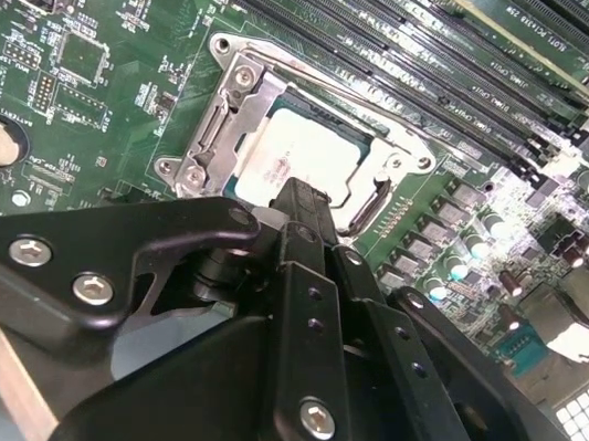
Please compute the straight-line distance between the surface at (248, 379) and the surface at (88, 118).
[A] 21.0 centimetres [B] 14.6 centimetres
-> [B] 14.6 centimetres
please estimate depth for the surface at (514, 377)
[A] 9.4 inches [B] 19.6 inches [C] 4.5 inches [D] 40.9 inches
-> [A] 9.4 inches
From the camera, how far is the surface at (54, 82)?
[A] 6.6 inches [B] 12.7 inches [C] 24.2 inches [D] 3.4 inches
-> [A] 6.6 inches
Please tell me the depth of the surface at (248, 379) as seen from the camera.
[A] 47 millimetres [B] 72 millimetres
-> [B] 72 millimetres
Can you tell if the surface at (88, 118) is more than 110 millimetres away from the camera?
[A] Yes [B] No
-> [A] Yes
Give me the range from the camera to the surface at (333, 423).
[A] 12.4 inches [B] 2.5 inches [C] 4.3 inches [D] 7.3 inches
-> [B] 2.5 inches
